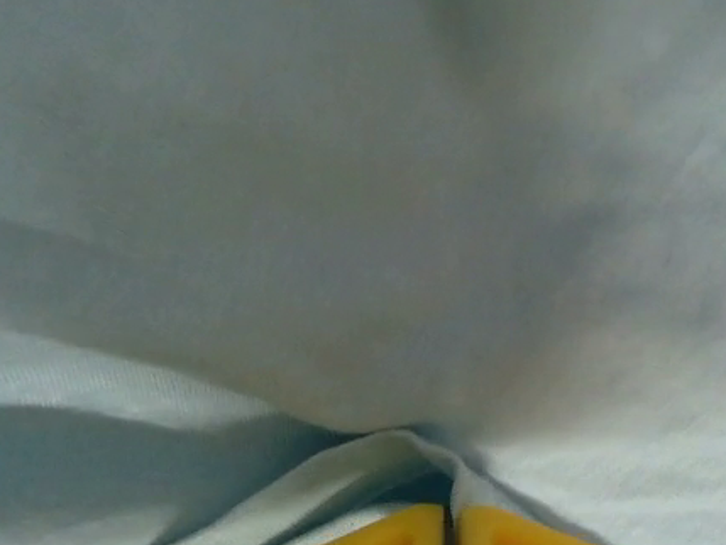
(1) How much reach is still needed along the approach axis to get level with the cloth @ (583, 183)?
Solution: ~2.7 cm
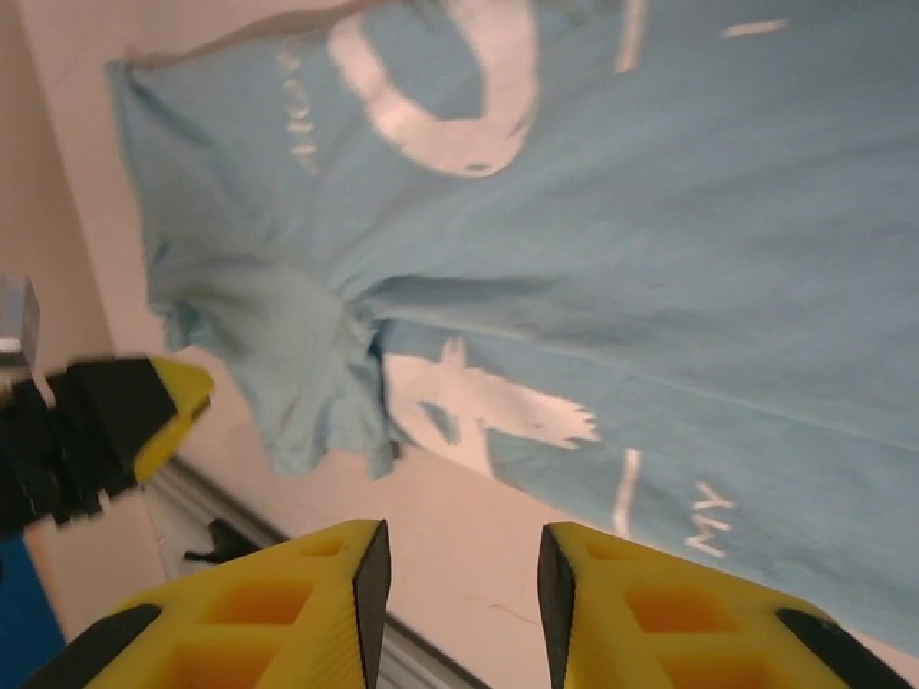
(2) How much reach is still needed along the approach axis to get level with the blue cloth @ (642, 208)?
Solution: ~11.6 cm
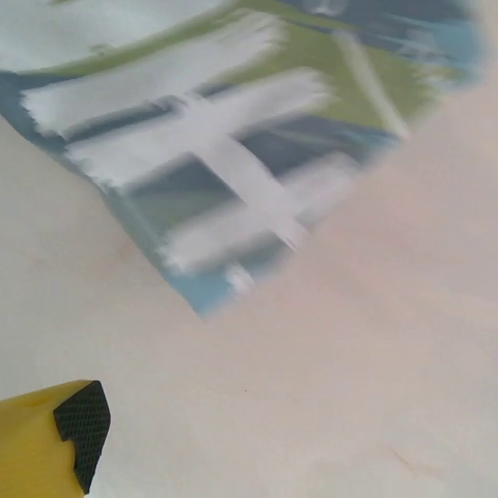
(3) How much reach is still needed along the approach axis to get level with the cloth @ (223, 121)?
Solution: ~11.0 cm
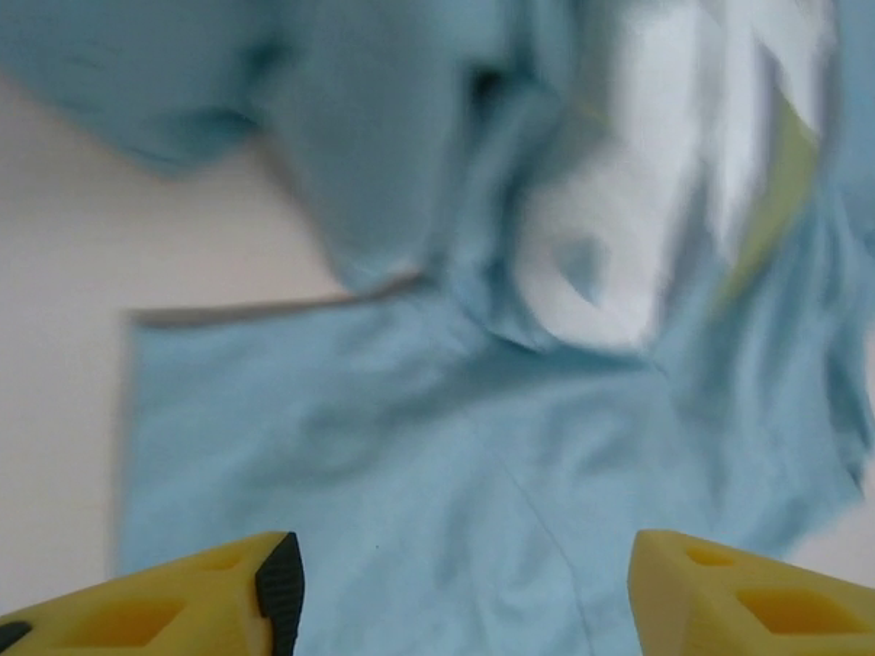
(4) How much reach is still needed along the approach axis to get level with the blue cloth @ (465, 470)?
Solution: ~12.0 cm
